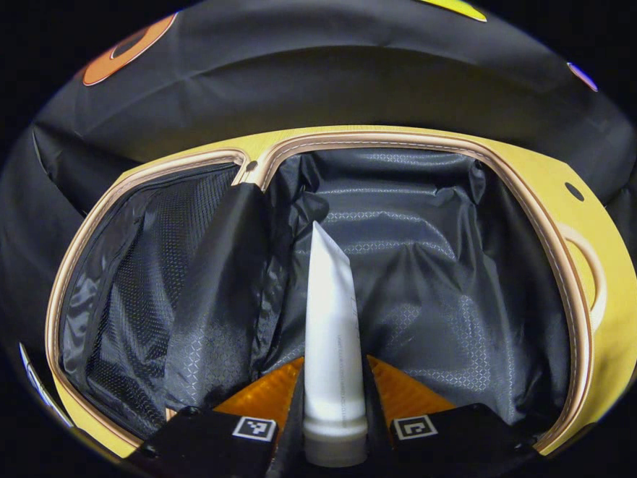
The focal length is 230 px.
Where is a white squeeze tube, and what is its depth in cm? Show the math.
Pixel: (330, 340)
Edges: (304, 344), (360, 344)
Size in pixels = 360 - 304 = 56 px
Physical size: about 3.1 cm
Distance = focal length * physical size / size in pixels = 230 * 3.1 / 56 = 12.7 cm
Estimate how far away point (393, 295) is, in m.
0.16
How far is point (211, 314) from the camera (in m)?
0.10
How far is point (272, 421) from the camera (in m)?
0.06
